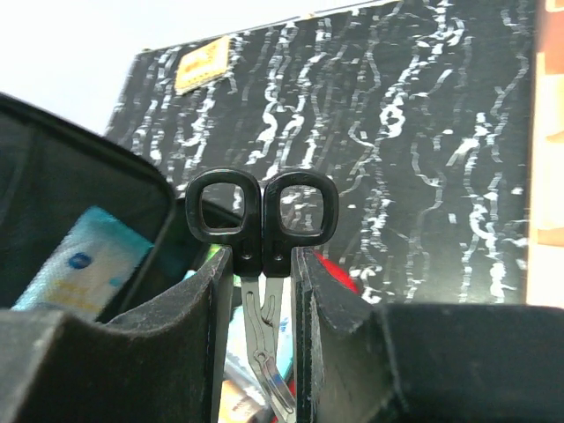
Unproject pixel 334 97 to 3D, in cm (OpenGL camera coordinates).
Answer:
(6.7, 15.1, -44.6)

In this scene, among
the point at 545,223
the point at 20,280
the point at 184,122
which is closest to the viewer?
the point at 545,223

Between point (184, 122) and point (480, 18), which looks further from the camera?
point (184, 122)

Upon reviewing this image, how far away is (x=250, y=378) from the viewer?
1.104ft

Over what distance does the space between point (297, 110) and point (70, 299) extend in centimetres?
34.3

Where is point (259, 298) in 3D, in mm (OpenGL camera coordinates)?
(-10, -37, -153)

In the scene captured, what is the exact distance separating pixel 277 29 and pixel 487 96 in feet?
1.101

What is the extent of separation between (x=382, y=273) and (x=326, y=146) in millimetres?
170

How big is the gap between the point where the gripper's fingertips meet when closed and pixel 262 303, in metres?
0.024

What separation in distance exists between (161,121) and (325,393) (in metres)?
0.617

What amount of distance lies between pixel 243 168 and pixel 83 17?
1.616 feet

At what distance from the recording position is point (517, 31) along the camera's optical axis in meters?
0.360

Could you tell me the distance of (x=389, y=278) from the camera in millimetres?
341

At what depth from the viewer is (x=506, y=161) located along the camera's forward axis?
1.065 feet

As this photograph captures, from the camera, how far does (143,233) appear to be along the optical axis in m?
0.378

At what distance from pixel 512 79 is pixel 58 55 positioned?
0.721 m

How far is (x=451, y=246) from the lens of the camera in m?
0.324

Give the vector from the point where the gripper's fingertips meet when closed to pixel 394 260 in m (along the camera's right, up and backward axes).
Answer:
(0.119, -0.029, -0.195)

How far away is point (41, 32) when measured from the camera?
60.6cm

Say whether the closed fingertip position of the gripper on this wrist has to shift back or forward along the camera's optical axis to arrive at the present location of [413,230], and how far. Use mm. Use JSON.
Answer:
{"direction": "forward", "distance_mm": 195}

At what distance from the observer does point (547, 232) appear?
0.847 ft

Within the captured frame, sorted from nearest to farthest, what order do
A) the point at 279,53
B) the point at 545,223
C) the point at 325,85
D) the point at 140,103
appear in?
the point at 545,223
the point at 325,85
the point at 279,53
the point at 140,103

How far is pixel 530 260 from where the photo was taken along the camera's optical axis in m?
0.290

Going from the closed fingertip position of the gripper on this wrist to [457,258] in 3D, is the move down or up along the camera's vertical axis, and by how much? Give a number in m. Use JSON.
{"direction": "down", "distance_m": 0.024}

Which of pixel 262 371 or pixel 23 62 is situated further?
pixel 23 62

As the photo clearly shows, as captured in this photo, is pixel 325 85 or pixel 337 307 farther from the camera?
pixel 325 85

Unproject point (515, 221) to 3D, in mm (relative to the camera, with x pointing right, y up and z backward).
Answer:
(207, -6, -305)
